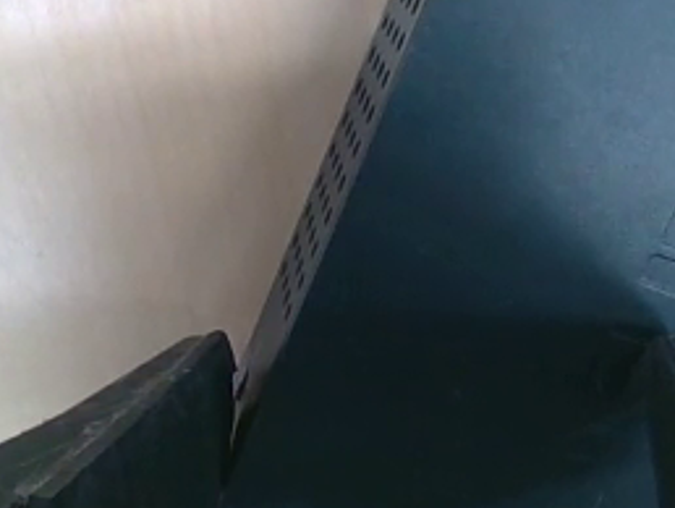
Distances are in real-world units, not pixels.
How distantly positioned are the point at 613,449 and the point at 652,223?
1.40 inches

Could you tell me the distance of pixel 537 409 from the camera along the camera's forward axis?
0.473 feet

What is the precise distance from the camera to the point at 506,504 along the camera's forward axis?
0.150 meters

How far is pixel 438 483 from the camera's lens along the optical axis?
0.147 m

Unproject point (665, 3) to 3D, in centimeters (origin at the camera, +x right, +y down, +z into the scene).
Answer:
(4.1, -3.1, 12.4)

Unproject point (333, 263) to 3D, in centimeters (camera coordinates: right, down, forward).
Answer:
(0.0, 0.1, 13.4)

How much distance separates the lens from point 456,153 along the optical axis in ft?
0.425

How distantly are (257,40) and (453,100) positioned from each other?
0.114 ft

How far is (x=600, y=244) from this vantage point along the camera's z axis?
0.444 feet

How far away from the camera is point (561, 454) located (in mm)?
147

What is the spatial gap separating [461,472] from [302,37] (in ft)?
0.218

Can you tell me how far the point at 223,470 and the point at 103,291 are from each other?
3.4 cm

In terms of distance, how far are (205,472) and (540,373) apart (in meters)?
0.047

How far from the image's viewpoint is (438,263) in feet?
0.442

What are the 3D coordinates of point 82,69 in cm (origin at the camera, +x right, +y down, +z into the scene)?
(-3.5, -2.6, 14.8)

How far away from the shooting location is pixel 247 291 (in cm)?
16.3

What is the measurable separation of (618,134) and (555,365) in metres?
0.034

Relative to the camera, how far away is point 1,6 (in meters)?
0.144
